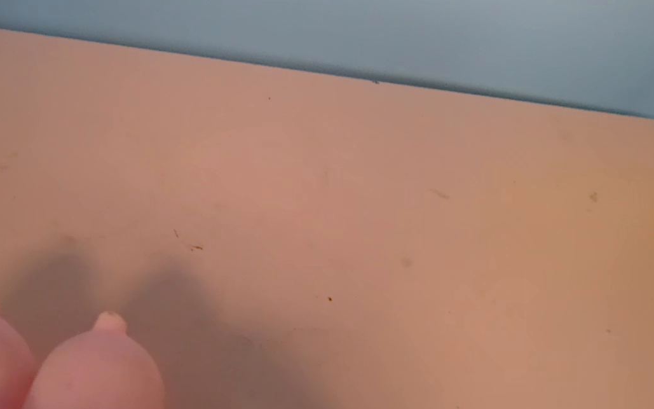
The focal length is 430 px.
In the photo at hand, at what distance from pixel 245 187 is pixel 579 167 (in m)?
0.16

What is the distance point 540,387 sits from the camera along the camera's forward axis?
0.450ft

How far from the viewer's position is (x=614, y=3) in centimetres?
31.7

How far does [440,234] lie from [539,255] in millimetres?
39

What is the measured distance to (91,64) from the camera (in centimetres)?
19.8

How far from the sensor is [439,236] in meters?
0.17

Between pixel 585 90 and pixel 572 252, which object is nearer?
pixel 572 252

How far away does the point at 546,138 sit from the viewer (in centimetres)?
23.2

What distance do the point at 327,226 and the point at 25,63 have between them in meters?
0.15

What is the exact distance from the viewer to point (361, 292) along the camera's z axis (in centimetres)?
14.6

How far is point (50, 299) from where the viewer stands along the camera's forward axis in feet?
0.39

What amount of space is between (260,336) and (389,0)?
0.26 meters

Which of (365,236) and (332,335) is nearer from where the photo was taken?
(332,335)

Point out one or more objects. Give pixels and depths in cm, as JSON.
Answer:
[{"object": "pink board", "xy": [398, 214], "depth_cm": 17.5}]

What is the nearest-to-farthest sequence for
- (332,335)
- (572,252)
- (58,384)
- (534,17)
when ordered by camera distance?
(58,384), (332,335), (572,252), (534,17)

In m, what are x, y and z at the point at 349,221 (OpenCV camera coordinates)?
(0.008, 0.007, 0.166)

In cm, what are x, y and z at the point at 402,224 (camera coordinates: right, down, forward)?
(2.8, 0.9, 17.2)

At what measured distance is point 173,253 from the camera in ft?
0.46
